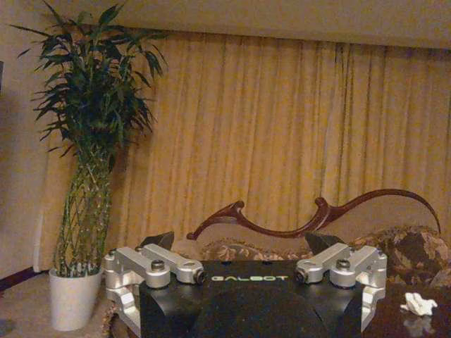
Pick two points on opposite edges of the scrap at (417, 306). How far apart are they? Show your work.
Physical size ≈ 3.5 cm
Edge pixels: (414, 314), (421, 298)
Apparent size = sqrt((421 - 414)^2 + (314 - 298)^2) = 17 px
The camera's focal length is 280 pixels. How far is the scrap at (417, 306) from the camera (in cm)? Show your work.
Depth = focal length * physical size / apparent size = 280 * 3.5 / 17 = 57.6 cm
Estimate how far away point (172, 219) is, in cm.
246.4
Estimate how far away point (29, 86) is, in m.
2.243
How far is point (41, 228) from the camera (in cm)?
247.3
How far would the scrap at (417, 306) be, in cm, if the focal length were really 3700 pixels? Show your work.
Depth = focal length * physical size / apparent size = 3700 * 3.5 / 17 = 761.8 cm
